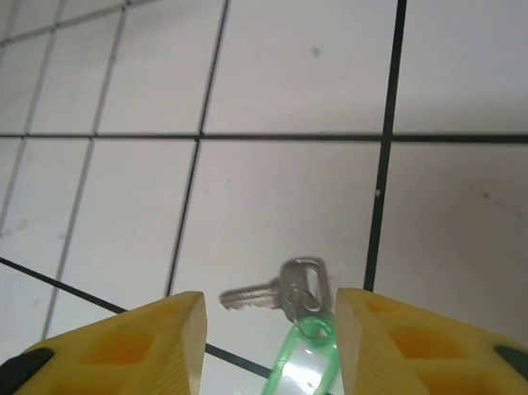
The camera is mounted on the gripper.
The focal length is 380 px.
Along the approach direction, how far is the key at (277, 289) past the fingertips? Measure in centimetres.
5.1 centimeters

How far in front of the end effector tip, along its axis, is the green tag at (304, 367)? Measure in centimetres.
2.7 centimeters

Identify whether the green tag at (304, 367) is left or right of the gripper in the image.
right

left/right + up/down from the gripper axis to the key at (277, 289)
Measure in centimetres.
right: 0.4 centimeters, then down: 4.3 centimeters

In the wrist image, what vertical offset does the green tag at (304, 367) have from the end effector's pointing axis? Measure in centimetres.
down: 6.0 centimeters

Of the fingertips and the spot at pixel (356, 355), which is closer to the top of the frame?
the fingertips

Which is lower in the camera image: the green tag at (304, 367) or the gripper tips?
the green tag at (304, 367)

